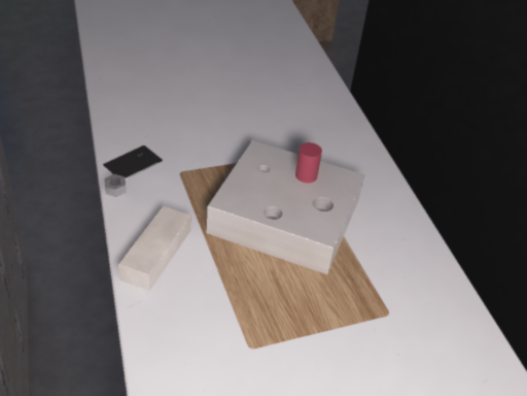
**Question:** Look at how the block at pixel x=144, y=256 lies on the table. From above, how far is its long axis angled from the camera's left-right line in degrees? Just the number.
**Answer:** 69

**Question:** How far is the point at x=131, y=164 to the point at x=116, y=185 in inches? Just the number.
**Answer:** 2.2

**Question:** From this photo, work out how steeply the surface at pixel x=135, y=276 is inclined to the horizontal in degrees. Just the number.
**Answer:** 89

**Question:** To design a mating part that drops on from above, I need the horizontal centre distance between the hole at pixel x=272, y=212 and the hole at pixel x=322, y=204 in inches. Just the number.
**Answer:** 3.1

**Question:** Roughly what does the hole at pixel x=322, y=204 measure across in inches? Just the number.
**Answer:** 1.3

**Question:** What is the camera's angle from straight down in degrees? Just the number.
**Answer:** 48

